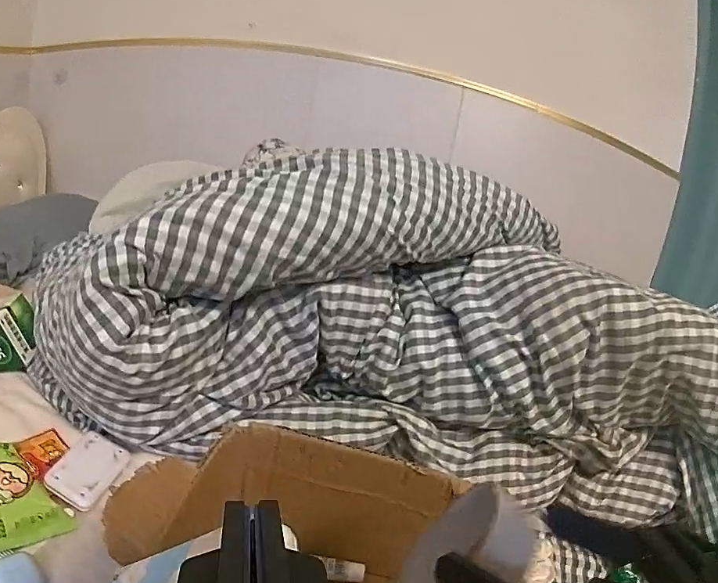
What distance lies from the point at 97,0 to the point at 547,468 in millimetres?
1663

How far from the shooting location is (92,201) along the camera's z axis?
1254 mm

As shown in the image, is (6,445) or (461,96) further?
(461,96)

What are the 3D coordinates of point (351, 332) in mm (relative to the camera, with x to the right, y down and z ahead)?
(-9, 48, 559)

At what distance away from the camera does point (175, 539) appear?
26.8 cm

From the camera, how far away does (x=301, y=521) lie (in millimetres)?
415

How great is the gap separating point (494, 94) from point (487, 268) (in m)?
0.86

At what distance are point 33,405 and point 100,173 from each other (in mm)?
1059

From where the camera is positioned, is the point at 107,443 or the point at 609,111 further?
the point at 609,111

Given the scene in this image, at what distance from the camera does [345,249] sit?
0.47 meters

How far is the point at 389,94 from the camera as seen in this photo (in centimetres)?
125.7

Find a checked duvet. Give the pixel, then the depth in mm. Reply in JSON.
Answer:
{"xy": [382, 296], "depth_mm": 575}

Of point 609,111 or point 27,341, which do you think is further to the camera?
point 609,111

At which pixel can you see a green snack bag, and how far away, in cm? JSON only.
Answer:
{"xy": [7, 491], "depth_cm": 33.8}

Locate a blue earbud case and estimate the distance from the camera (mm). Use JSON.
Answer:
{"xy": [19, 577], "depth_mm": 286}

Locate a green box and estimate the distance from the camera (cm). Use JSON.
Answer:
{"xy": [3, 335], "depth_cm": 55.3}

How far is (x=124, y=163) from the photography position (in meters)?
1.34

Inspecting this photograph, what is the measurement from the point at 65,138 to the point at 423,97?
1.11 meters

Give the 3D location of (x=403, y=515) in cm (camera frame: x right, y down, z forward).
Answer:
(4.6, 19.7, 40.1)

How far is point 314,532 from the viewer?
417 mm

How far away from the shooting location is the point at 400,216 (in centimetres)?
50.2
